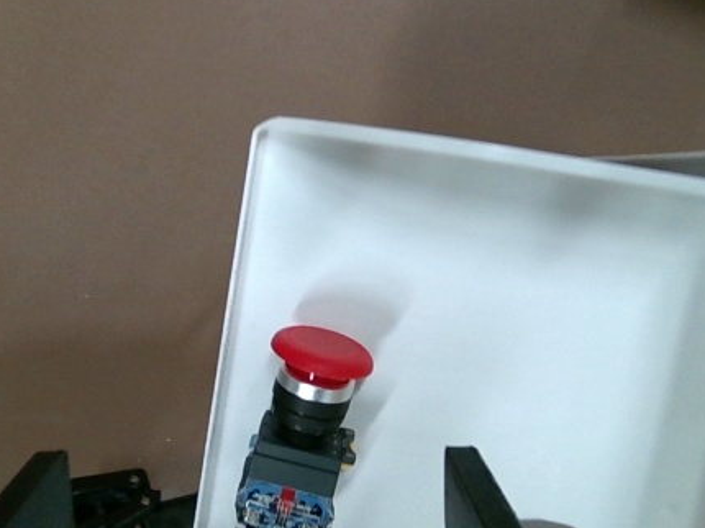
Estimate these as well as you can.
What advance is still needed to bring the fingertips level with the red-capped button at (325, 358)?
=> 6.9 cm
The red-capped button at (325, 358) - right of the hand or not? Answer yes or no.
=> Yes
